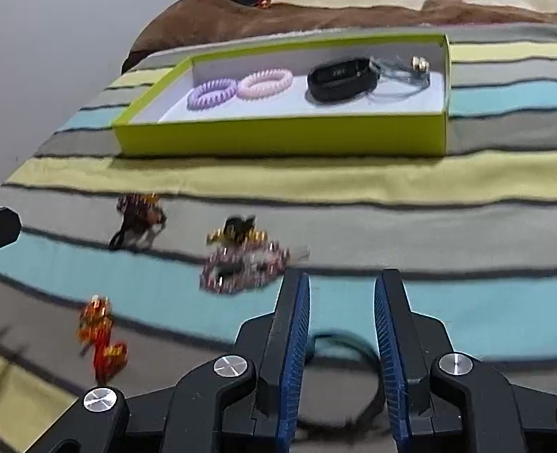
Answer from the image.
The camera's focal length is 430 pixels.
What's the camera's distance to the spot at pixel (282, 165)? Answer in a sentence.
Looking through the camera, the spot at pixel (282, 165) is about 29.9 centimeters away.
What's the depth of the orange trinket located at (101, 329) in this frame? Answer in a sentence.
The distance from the camera to the orange trinket located at (101, 329) comes out to 22.0 centimeters.
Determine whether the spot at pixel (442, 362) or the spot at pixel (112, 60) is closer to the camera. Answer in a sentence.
Comparing the spot at pixel (442, 362) with the spot at pixel (112, 60), the nearer to the camera is the spot at pixel (442, 362).
